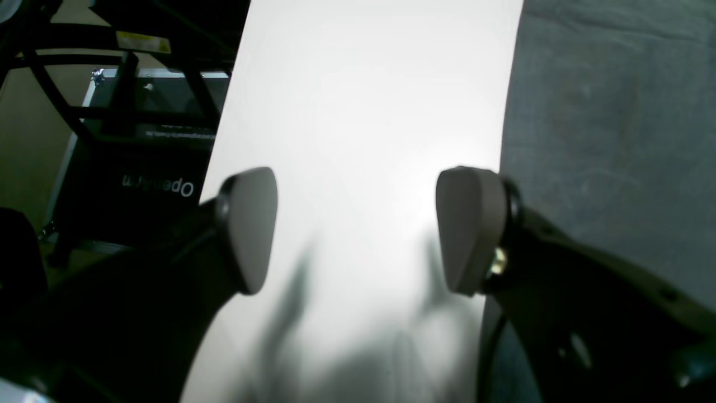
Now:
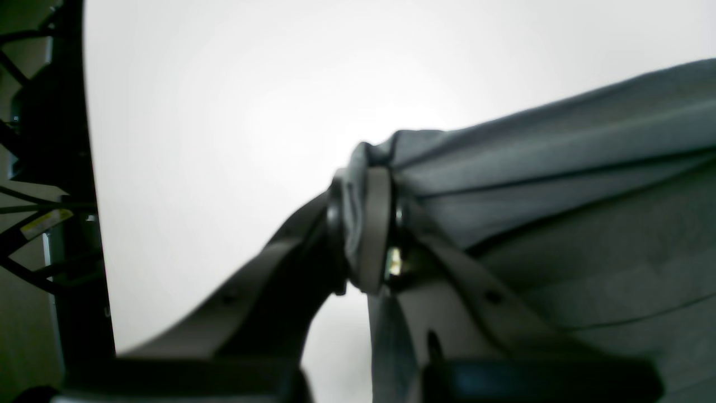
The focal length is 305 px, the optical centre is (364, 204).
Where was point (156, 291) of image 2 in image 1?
[267, 135]
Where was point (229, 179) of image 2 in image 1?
[405, 47]
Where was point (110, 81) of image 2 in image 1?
out of view
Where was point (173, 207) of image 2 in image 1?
[322, 56]
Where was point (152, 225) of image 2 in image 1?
[289, 67]
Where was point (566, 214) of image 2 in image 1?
out of view
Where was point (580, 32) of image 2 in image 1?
out of view
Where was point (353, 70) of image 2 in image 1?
out of view
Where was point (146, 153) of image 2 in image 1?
out of view
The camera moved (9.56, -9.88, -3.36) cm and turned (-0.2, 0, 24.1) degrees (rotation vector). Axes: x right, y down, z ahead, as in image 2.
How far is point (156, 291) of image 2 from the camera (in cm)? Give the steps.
Match in image 1: (267, 135)
Lens distortion: small
With the camera's turn undone = (267, 135) rotated by (0.2, 0, -24.1) degrees = (247, 180)
Disparity in y = 180 − 291 = -111 px
Pixels from centre = 180 − 204 = -24 px
Depth = (focal length × move down − pixels from centre × move ahead) / disparity = (305 × (-9.88) − (-24) × (-3.36)) / (-111) = (-3013.4 − 80.64) / (-111) = -3094.04 / (-111) = 27.9 cm
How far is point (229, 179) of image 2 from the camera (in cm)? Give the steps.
Match in image 1: (405, 47)
Lens distortion: small
With the camera's turn undone = (405, 47) rotated by (0.2, 0, -24.1) degrees = (337, 43)
Disparity in y = 43 − 179 = -136 px
Pixels from centre = 43 − 204 = -161 px
Depth = (focal length × move down − pixels from centre × move ahead) / disparity = (305 × (-9.88) − (-161) × (-3.36)) / (-136) = (-3013.4 − 540.96) / (-136) = -3554.36 / (-136) = 26.1 cm
